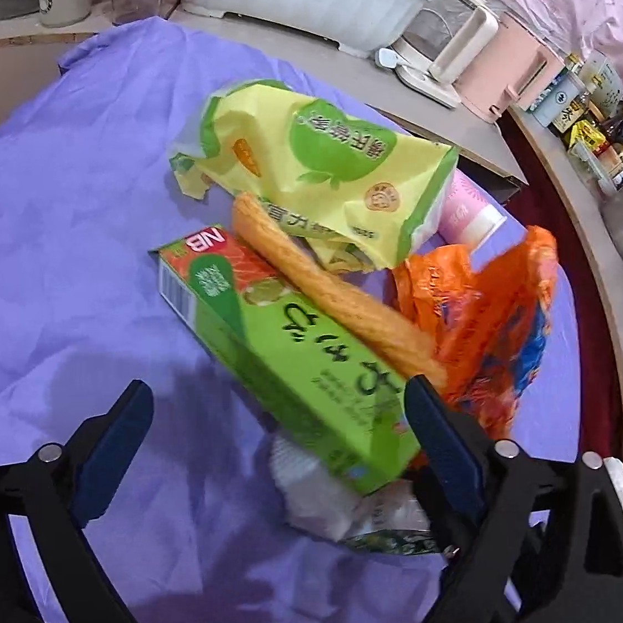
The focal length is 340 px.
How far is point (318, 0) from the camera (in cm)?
36.6
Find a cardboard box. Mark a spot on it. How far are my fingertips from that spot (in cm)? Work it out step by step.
Where the fingertips would meet: pixel (275, 373), depth ≈ 13.1 cm
Cardboard box: pixel (329, 390), depth ≈ 12.5 cm
Ahead = object depth - fingertip depth = 12.5 - 13.1 = -0.6 cm
Right of the fingertips ≈ 2.0 cm
Down from the fingertips ≈ 0.6 cm
Total distance = sqrt(ahead^2 + right^2 + down^2) = sqrt((-0.6)^2 + 2.0^2 + 0.6^2) = 2.2 cm
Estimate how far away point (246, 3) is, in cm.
37.7
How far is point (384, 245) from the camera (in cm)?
17.0
